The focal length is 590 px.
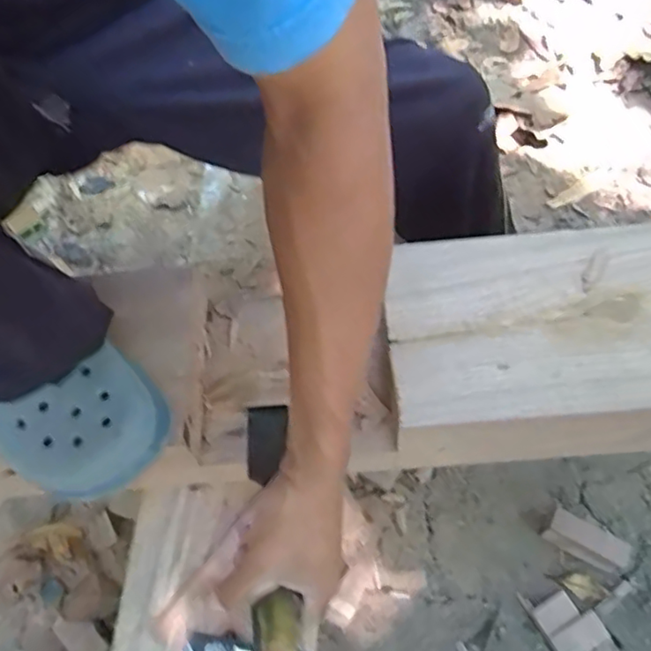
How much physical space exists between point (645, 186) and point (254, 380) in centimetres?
85.6

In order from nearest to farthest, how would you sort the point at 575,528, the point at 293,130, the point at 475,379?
the point at 293,130, the point at 475,379, the point at 575,528

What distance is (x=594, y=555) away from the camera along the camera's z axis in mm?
789

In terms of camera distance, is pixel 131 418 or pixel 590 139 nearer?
pixel 131 418

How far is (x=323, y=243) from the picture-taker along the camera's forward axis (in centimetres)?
31.9

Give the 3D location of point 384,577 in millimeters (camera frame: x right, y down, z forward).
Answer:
(81, 348, 811)

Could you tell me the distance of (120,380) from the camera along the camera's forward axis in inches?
17.50

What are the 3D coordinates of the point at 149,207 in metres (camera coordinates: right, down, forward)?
(-0.326, -0.218, 1.090)

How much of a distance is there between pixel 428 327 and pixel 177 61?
28.9cm

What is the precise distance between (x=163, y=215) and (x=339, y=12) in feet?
2.90

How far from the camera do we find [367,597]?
80.4 cm

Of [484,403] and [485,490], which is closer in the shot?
[484,403]

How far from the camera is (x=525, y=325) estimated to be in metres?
0.49

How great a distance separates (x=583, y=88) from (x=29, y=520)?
1233 mm

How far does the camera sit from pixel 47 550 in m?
0.82

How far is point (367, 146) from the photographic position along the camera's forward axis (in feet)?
0.97

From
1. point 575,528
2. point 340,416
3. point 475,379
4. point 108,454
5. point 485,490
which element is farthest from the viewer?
point 485,490

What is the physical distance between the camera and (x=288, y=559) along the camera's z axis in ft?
1.22

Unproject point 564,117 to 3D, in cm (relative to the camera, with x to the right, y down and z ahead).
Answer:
(45.5, -39.5, 111.7)

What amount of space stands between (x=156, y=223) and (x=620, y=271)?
2.678 ft

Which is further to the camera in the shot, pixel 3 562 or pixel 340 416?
pixel 3 562

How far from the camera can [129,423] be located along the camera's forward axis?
0.43 m

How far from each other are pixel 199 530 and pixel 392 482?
1.198 feet
